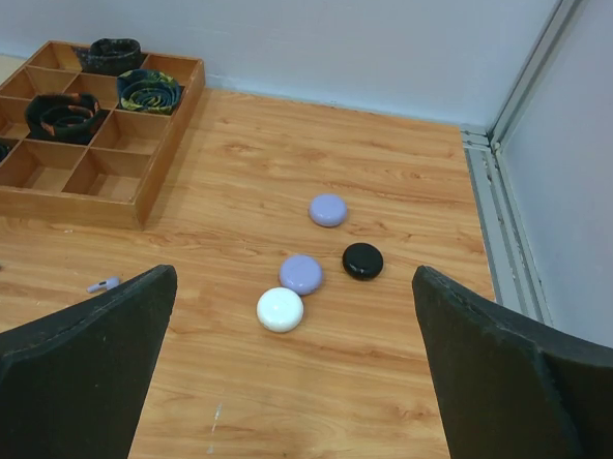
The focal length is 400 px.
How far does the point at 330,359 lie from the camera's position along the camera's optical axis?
41.4 centimetres

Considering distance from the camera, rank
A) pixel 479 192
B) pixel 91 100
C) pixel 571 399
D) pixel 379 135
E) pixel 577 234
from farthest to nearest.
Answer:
pixel 379 135 → pixel 479 192 → pixel 91 100 → pixel 577 234 → pixel 571 399

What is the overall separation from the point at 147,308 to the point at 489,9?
666 millimetres

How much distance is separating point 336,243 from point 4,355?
1.477 feet

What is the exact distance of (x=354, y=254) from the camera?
0.481m

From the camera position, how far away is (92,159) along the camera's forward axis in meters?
0.520

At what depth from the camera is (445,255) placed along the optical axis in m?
0.516

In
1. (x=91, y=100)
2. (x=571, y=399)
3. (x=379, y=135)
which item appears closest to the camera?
(x=571, y=399)

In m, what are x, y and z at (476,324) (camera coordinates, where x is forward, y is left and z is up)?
(0.095, -0.041, -0.023)

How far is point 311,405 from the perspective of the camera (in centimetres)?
38.3

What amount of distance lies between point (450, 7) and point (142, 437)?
673 mm

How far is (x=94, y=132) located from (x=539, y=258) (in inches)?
25.11

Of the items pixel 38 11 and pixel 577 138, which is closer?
pixel 577 138

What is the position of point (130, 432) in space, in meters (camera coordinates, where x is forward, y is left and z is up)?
(0.117, 0.051, -0.059)

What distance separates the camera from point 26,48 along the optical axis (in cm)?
73.0

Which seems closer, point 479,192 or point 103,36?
point 479,192

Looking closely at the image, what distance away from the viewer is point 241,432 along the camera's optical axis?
36.3cm

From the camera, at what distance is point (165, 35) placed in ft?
2.231

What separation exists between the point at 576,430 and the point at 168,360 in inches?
15.45

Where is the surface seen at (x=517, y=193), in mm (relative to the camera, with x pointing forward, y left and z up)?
(651, -345, 58)

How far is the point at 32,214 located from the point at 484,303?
0.535 meters

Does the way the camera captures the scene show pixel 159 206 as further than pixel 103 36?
No

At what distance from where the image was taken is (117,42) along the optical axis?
648 millimetres
